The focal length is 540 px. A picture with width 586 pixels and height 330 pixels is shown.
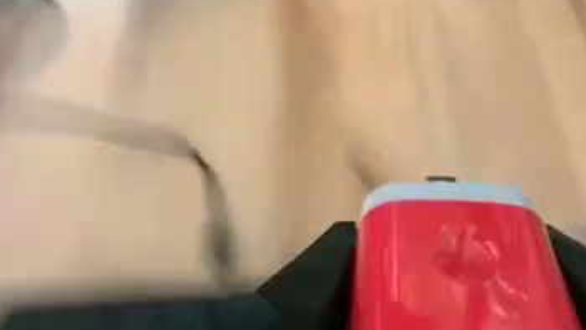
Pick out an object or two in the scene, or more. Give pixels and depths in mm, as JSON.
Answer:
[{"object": "red charger", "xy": [464, 307], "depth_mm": 66}]

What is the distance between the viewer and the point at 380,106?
36.4 cm

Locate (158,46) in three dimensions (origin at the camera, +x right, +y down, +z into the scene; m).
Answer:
(-0.104, -0.095, 0.455)

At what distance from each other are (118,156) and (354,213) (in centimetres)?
17.8

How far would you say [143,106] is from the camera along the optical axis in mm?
424

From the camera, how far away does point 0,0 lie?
0.537 m

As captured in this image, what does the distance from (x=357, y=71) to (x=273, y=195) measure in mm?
108

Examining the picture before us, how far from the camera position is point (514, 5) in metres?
0.374

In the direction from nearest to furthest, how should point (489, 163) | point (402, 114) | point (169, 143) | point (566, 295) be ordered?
point (566, 295)
point (489, 163)
point (402, 114)
point (169, 143)

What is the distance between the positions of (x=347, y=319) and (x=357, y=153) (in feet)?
0.910

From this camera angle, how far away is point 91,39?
1.573 ft

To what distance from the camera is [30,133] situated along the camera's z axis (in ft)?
1.452

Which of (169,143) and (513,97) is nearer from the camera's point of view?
(513,97)

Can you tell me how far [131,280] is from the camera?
353mm

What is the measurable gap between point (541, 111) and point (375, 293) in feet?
0.982

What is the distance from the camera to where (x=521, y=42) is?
1.171ft

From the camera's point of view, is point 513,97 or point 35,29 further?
point 35,29

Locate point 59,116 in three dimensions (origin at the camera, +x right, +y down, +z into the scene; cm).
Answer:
(-17.2, -3.7, 44.3)
